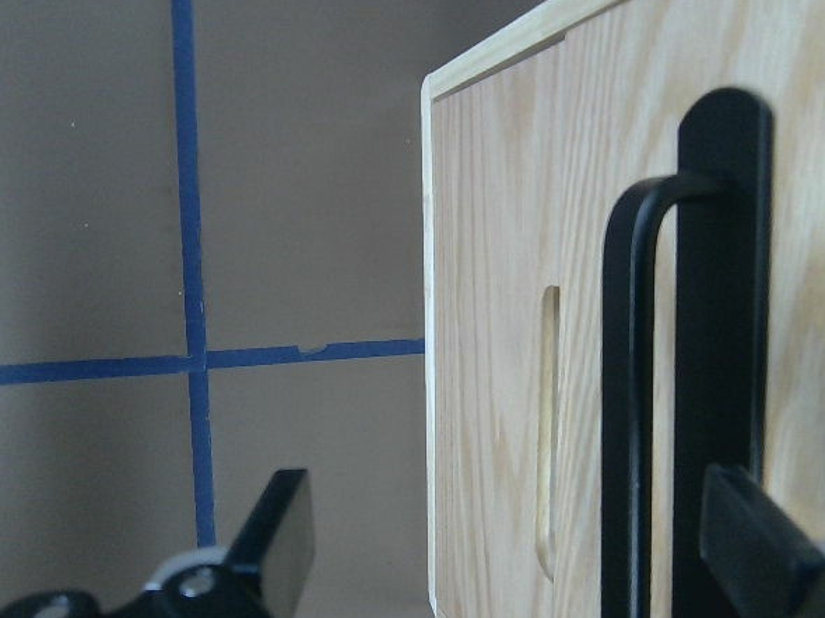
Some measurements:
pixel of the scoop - no scoop in view
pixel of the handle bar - (629, 417)
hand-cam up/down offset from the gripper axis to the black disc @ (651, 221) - not visible
